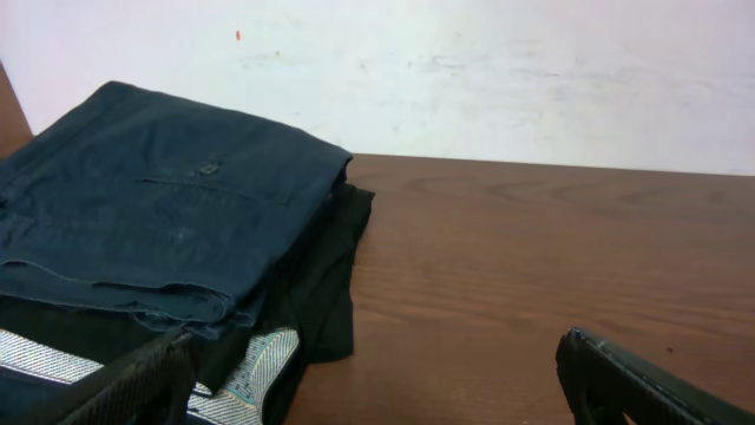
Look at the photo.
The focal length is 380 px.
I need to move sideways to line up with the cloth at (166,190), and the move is 6 inches to the left.
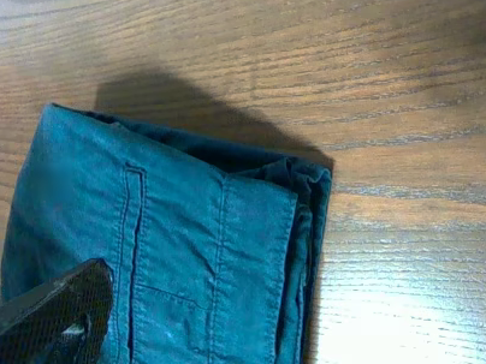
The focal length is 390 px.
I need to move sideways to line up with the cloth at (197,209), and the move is 2 inches to the left.
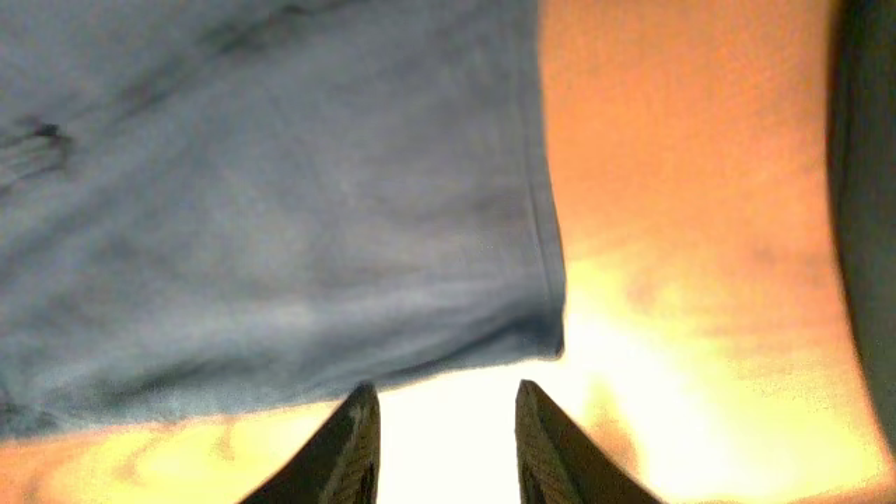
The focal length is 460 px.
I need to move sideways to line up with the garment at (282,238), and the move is 4 inches to the left.
